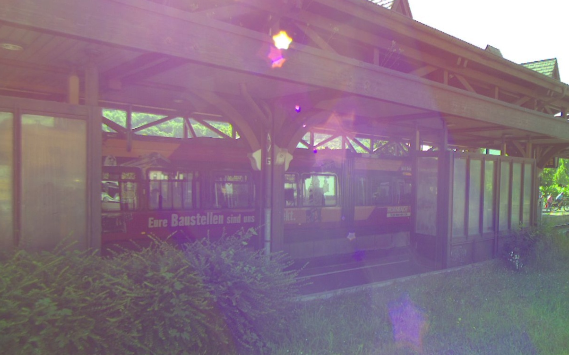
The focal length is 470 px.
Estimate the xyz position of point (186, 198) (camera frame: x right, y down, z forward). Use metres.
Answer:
(-3.55, 0.73, 17.69)

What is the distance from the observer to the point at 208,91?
7.06 metres

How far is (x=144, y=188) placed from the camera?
47.1 ft

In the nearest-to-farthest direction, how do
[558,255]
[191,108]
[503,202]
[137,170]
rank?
[191,108] < [558,255] < [503,202] < [137,170]

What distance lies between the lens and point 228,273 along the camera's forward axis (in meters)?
12.0

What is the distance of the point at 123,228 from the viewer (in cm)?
1401

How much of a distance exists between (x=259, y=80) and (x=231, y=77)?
360mm

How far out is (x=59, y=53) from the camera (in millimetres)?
5179

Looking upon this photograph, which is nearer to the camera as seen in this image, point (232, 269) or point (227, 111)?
point (227, 111)

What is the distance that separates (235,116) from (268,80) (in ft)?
4.46

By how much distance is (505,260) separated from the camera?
27.5 feet

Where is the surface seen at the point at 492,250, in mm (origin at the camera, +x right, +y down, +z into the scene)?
(4422, 1489, 9545)

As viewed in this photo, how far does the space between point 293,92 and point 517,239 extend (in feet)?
16.6

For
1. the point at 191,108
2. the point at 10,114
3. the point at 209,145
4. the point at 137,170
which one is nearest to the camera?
the point at 10,114

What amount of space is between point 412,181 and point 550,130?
3.74 meters

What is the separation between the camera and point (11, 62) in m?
5.81

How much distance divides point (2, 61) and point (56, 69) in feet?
1.76

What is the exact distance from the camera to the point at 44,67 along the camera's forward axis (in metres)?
6.02

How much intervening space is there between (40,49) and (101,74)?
3.19ft

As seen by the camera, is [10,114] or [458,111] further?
[458,111]

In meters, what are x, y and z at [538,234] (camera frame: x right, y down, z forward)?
(4.85, 1.05, 8.50)

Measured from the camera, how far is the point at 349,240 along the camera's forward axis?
1598 cm

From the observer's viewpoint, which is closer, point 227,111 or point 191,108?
point 227,111
